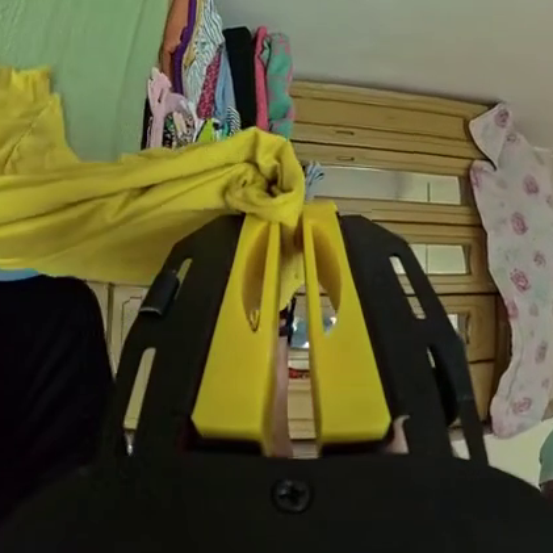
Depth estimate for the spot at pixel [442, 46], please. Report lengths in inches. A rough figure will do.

56 in

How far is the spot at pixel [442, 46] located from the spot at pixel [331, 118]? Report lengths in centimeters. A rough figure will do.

68 cm

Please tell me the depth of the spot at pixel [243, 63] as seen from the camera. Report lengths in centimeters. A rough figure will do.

132 cm

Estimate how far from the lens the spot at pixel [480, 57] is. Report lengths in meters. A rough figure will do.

1.45 m

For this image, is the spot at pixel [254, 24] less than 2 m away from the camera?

yes

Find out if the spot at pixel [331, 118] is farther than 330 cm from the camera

no

